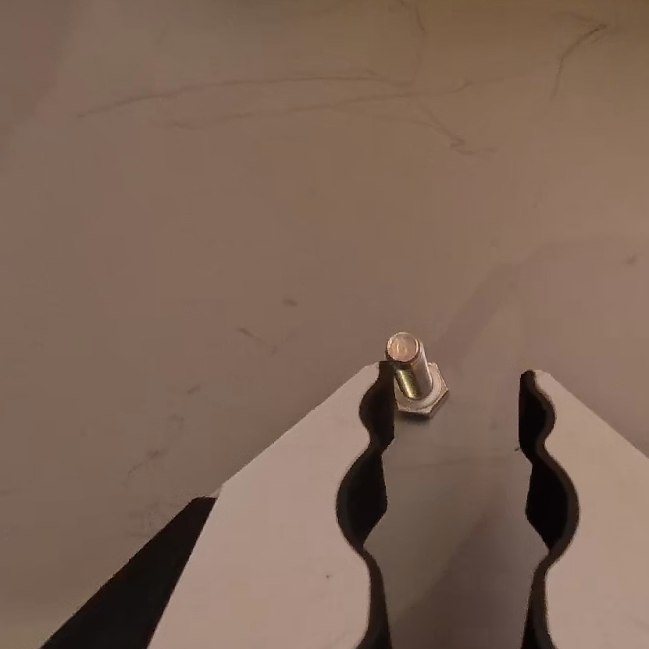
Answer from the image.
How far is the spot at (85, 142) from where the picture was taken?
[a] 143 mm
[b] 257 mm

b

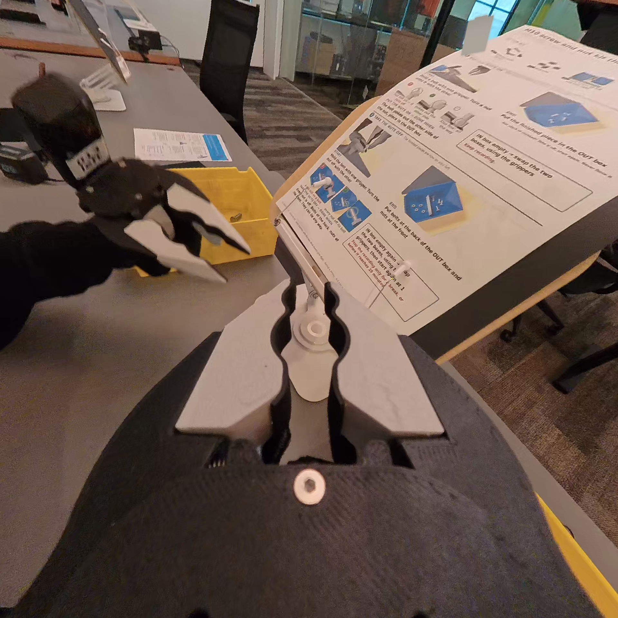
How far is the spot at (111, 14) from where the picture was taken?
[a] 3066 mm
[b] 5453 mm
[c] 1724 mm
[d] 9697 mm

c

